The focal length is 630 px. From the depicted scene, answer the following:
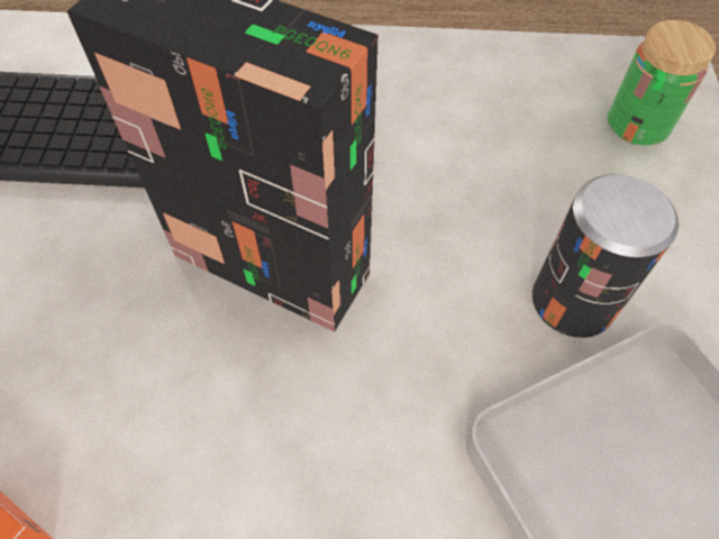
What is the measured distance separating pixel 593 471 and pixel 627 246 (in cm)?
15.8

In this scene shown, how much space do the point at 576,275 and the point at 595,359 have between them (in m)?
0.072

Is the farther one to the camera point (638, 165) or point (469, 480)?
point (638, 165)

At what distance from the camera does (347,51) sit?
312 millimetres

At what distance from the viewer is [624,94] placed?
56.7cm

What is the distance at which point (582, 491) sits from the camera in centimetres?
42.3

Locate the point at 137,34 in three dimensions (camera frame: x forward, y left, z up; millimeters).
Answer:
(318, 112, 119)

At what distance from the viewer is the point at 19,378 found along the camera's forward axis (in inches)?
18.38

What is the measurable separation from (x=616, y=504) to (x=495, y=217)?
24.6cm

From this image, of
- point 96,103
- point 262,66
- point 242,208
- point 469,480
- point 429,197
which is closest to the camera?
point 262,66

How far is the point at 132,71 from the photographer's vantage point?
1.123 feet

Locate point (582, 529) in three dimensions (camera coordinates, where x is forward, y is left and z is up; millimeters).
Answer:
(410, -145, -169)

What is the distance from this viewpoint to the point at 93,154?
562 mm

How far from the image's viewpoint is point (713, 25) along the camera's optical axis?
1.992m

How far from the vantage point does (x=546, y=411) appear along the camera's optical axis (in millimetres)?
452

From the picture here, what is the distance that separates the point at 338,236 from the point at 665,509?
28.2cm

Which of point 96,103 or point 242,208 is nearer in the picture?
point 242,208

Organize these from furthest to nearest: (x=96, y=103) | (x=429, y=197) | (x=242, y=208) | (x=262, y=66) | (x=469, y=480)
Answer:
(x=96, y=103) > (x=429, y=197) > (x=469, y=480) > (x=242, y=208) > (x=262, y=66)

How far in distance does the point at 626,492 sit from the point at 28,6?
226.0cm

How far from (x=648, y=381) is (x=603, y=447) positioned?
0.066 metres

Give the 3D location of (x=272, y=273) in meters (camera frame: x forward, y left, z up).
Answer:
(0.458, 0.063, -0.003)

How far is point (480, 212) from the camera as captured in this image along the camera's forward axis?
1.808ft
